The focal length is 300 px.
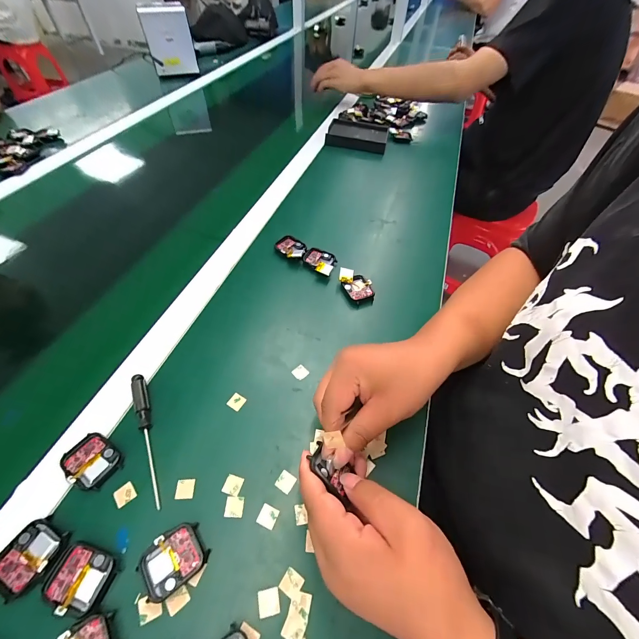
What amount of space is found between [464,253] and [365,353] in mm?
1576

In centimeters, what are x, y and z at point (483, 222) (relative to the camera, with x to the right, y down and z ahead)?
(60.7, -35.9, 111.7)

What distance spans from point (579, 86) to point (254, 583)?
119.6 centimetres

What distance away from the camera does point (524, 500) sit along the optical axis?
23.0cm

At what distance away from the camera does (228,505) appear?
266 mm

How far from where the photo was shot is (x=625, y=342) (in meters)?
0.18

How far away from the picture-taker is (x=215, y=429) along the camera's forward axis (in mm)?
306

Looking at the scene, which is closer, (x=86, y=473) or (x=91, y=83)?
(x=86, y=473)

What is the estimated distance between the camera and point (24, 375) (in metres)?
0.32

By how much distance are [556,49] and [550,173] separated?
34.1cm

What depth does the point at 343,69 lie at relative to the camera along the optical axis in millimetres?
768

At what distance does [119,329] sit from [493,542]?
0.43 meters

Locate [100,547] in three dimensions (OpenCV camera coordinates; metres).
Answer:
(-0.176, 0.183, 0.242)

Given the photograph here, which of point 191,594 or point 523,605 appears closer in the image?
point 523,605

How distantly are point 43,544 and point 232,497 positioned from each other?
5.70 inches

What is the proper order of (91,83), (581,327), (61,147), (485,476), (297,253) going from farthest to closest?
(91,83)
(61,147)
(297,253)
(485,476)
(581,327)

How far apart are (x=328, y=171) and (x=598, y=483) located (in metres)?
0.62

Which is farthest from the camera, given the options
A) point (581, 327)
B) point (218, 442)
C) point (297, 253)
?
point (297, 253)

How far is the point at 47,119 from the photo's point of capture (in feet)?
2.55

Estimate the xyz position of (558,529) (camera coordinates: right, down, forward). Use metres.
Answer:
(0.161, 0.141, 0.203)

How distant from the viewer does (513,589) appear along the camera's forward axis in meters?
0.22

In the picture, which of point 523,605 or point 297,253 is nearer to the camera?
point 523,605

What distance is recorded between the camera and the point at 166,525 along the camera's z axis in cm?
25.4
